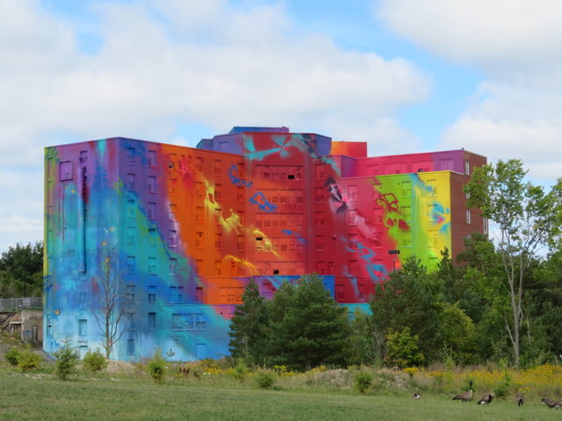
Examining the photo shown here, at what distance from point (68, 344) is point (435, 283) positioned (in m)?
34.2

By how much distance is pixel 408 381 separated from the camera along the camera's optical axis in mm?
36312

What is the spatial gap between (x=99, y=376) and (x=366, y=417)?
15881 mm

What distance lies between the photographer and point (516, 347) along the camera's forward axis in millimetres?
50281

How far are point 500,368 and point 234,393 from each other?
1915cm

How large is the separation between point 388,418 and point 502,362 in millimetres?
21660

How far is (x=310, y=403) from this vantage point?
27281 millimetres

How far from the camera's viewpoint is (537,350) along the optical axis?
187 feet

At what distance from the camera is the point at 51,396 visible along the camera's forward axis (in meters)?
26.3

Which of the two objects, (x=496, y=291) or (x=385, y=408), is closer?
(x=385, y=408)

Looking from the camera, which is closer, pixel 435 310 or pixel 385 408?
pixel 385 408

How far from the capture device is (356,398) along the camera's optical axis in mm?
30609

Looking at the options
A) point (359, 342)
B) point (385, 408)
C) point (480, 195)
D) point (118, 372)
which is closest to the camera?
point (385, 408)

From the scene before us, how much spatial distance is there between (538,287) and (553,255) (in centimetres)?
2208

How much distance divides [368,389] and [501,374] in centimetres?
766

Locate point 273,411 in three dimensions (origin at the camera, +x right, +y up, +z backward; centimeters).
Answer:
(-21, -563, -2477)

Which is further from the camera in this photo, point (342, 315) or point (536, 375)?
point (342, 315)

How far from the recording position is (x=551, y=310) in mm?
68000

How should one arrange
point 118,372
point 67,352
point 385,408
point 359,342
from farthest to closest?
point 359,342 > point 118,372 > point 67,352 > point 385,408

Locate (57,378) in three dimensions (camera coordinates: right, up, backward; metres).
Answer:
(-8.64, -6.50, -34.25)

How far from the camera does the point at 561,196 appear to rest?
50719 millimetres

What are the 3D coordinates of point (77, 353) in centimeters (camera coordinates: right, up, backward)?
(-817, -573, -3559)

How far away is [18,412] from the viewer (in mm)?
22656
